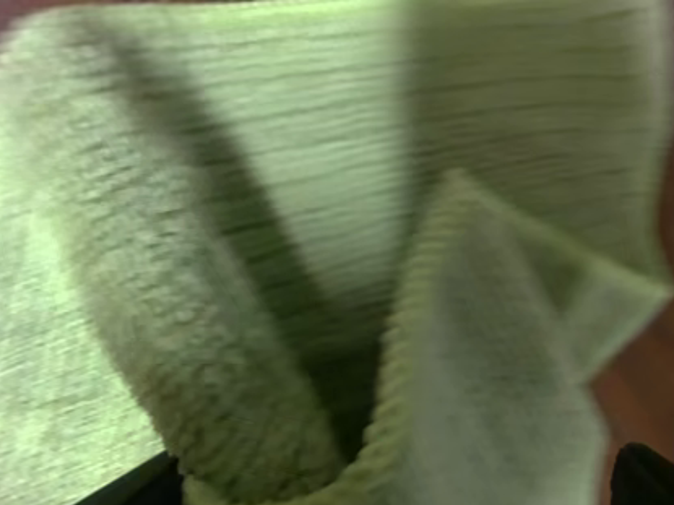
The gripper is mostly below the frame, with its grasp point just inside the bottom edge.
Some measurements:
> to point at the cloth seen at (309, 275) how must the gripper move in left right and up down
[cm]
left: 2.4, up: 2.2
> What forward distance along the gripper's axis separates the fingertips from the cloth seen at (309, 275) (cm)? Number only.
4.4
